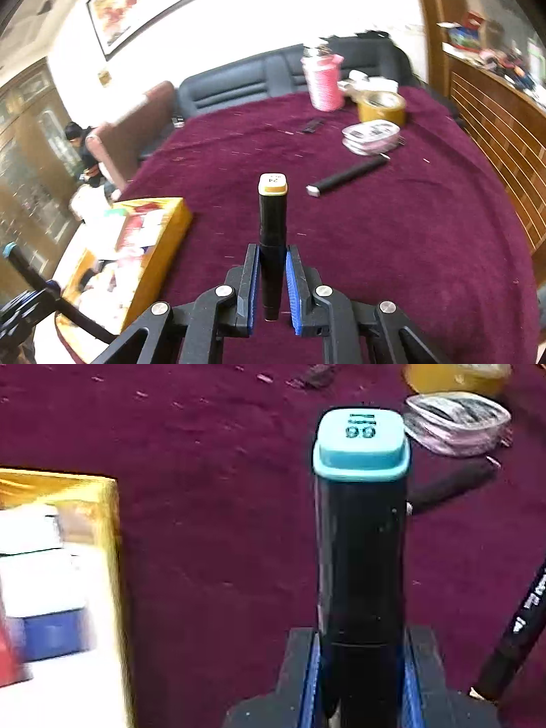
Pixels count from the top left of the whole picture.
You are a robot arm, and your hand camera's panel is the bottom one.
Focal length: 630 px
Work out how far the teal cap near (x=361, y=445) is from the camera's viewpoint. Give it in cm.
roughly 9.0 cm
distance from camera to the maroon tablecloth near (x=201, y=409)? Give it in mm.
roughly 497 mm
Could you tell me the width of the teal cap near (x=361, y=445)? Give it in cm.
roughly 1.3 cm
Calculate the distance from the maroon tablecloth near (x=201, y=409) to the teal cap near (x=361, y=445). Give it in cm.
roughly 43.1 cm
